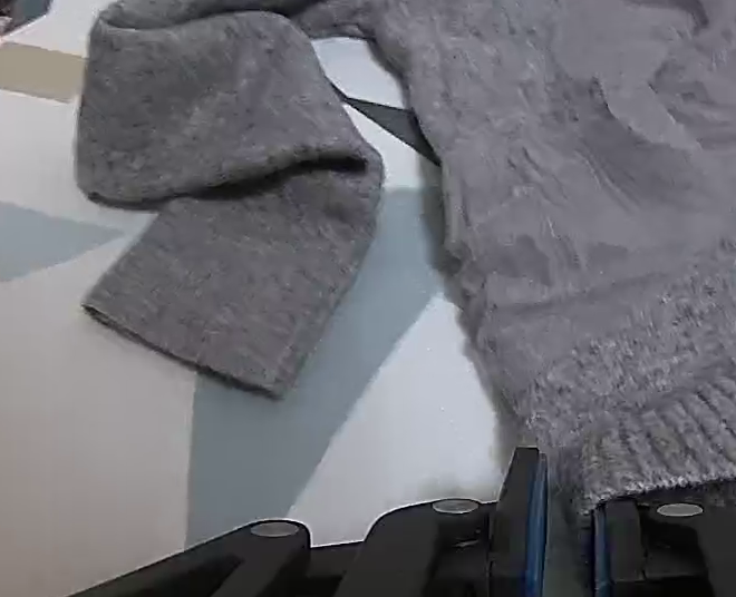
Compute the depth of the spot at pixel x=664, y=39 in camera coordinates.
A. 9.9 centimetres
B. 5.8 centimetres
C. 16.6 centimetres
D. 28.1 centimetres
D
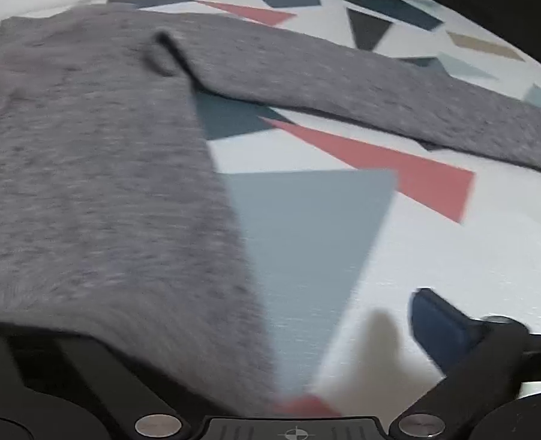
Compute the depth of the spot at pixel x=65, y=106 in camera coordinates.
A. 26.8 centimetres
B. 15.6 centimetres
A
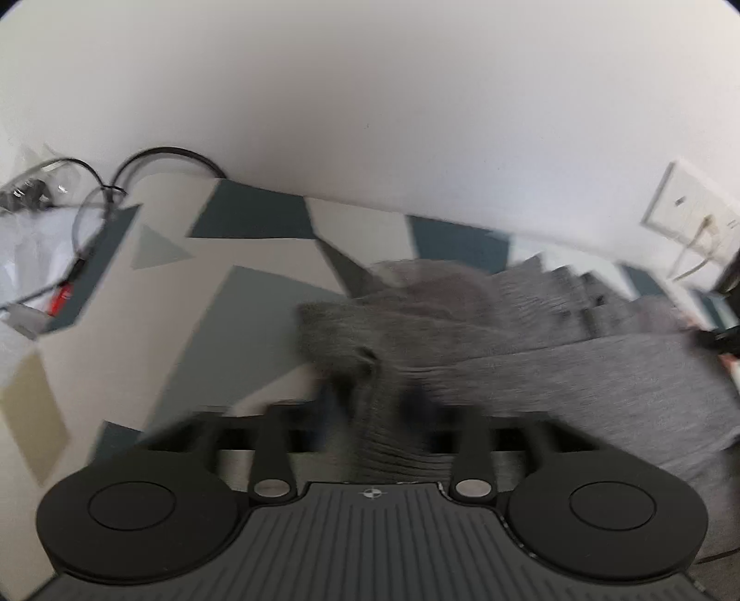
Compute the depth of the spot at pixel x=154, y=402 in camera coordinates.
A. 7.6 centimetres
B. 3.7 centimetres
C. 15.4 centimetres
C
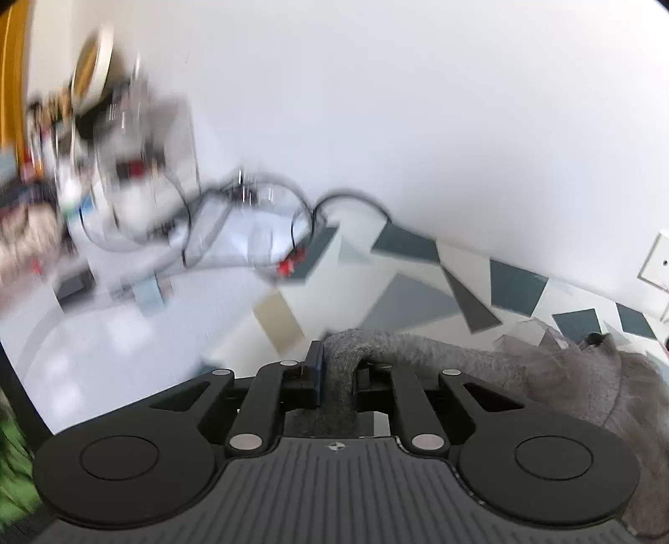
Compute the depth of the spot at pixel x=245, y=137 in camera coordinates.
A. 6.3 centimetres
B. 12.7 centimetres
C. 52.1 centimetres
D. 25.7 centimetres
C
